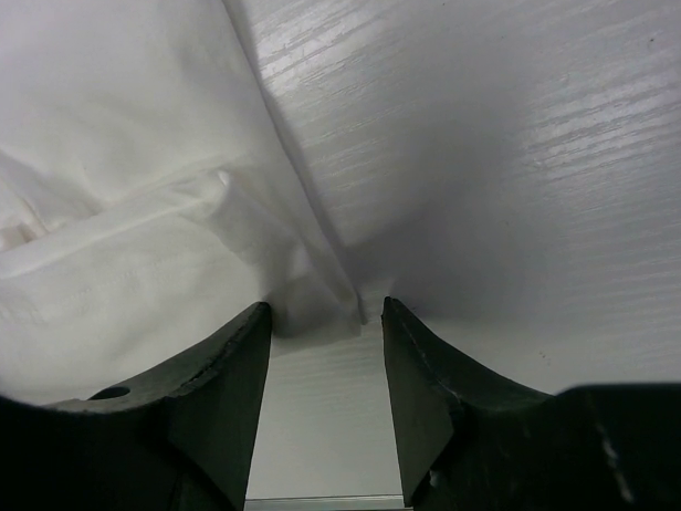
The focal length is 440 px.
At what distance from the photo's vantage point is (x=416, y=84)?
0.117 meters

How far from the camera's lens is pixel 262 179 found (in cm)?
13.9

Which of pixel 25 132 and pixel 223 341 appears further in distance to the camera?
pixel 25 132

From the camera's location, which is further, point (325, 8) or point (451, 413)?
point (325, 8)

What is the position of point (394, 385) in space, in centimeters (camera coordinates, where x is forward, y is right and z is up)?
(12.8, 1.6, -3.8)

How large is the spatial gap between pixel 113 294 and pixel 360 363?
10.3 cm

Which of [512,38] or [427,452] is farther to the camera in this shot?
[512,38]

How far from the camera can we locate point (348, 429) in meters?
0.188

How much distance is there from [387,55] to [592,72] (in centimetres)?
5.1

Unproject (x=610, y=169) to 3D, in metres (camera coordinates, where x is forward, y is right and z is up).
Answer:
(0.114, 0.071, 0.023)

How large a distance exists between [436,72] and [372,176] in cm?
3.4

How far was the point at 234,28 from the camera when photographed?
12.2 centimetres

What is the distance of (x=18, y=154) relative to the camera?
157mm

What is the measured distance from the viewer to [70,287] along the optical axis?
0.181 metres

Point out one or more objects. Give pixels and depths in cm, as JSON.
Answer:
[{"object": "white cloth", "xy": [118, 207], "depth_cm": 15.4}]

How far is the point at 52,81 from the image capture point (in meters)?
0.139

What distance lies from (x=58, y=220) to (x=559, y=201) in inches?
6.91

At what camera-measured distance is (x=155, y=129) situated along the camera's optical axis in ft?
0.452
